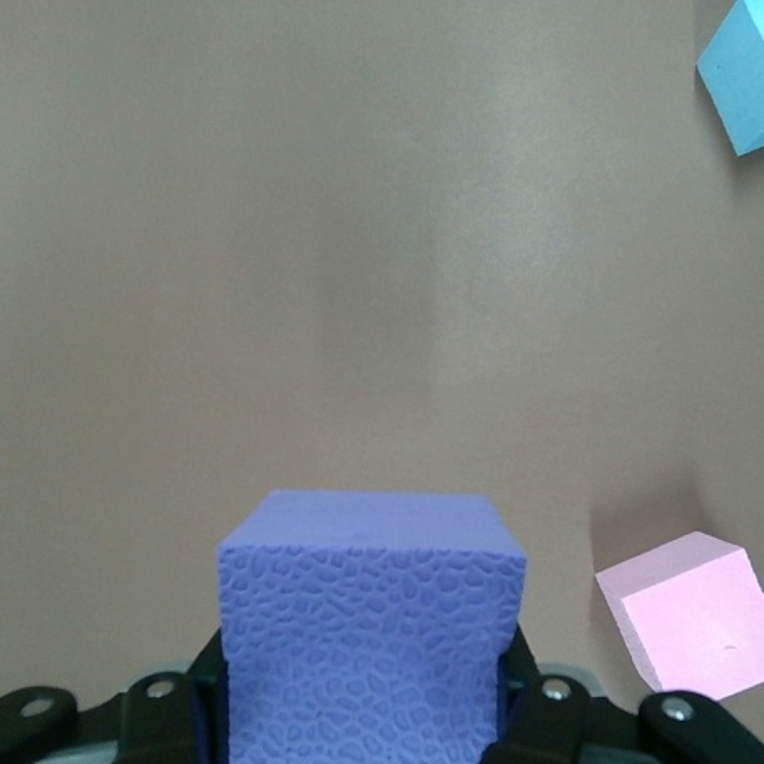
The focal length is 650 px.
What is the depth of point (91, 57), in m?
0.393
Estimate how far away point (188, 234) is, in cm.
38.4
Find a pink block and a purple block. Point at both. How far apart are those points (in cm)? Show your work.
Pink block: at (697, 626), depth ≈ 29.9 cm
Purple block: at (370, 606), depth ≈ 12.7 cm
Gap in the image plane ≈ 15.4 cm
Depth gap = 29.9 - 12.7 = 17.2 cm
Total distance = √(gap in the image plane² + depth gap²) = √(15.4² + 17.2²) = 23.1 cm
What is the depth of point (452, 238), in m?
0.376
